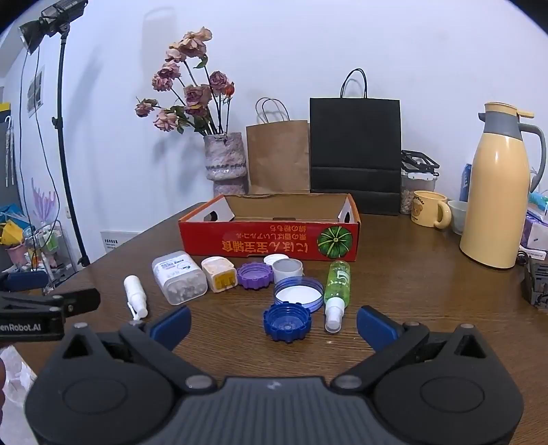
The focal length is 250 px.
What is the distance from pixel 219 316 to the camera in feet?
1.031

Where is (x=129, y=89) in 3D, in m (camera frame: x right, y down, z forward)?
(-0.655, -0.710, 0.843)

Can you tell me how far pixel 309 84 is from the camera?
68.5cm

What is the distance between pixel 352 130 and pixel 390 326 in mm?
653

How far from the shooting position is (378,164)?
0.629 metres

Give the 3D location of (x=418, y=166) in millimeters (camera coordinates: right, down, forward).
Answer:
(397, -223, 599)

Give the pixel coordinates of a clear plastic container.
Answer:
[178, 277]

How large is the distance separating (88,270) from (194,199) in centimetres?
59.0

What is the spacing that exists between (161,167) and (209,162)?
344 mm

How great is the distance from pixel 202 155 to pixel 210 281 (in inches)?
26.88

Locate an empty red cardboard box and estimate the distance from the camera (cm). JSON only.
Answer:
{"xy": [270, 241], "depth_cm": 44.1}

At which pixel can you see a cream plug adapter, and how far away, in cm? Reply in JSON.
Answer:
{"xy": [218, 274], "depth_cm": 35.5}

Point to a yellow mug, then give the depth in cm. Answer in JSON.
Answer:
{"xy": [428, 209], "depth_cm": 55.6}

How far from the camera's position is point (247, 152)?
2.643 ft

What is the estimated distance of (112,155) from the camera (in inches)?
39.72

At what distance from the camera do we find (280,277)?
0.368m

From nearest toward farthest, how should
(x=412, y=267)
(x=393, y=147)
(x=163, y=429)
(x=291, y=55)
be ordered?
(x=163, y=429) < (x=412, y=267) < (x=393, y=147) < (x=291, y=55)

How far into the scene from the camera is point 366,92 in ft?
2.069

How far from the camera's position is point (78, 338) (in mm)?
63

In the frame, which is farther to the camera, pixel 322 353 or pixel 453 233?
pixel 453 233

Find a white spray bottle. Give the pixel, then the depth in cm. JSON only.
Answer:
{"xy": [135, 296], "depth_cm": 31.6}

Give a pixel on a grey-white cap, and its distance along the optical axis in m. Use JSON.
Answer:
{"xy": [286, 269], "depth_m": 0.390}

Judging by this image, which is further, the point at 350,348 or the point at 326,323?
the point at 326,323
